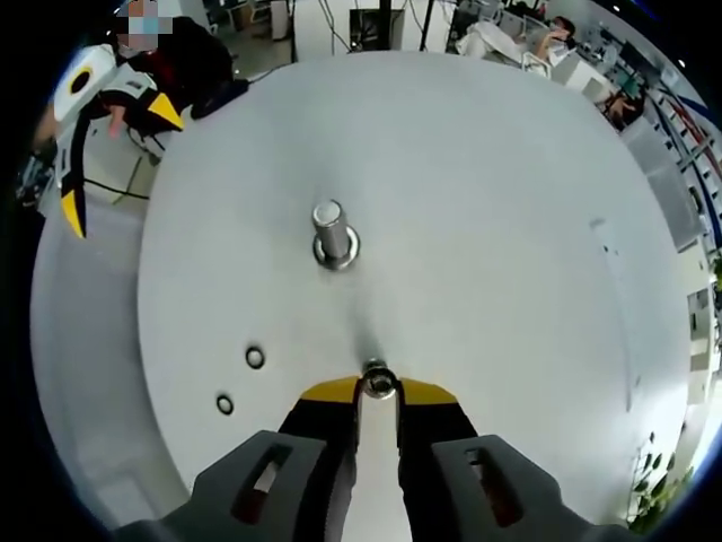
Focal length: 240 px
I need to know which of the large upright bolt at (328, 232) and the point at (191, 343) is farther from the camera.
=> the point at (191, 343)
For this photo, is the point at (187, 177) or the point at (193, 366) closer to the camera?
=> the point at (193, 366)
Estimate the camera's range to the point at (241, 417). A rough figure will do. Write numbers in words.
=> one hundred fifty-three millimetres
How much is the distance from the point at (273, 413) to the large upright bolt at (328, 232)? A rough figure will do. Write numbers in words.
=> one hundred forty-six millimetres
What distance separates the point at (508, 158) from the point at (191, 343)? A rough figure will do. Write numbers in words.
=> three hundred ninety-six millimetres
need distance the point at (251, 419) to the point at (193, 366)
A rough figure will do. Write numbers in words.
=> seventy-two millimetres
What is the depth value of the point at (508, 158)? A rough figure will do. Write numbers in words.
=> two hundred thirty-two millimetres
